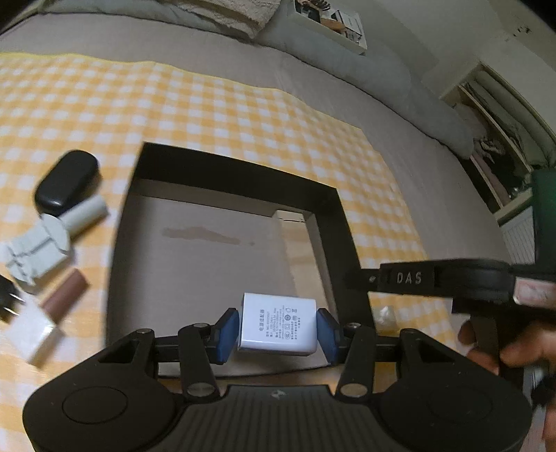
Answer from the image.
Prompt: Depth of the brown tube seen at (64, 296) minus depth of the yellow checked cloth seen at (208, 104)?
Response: -207 mm

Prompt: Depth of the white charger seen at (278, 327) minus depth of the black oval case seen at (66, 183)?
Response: -33 mm

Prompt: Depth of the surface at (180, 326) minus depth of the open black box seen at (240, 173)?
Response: -36 mm

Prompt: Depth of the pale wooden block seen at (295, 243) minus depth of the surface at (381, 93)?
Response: -574 mm

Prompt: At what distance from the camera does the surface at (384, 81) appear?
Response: 815 mm

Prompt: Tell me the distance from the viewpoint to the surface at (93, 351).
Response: 149 mm

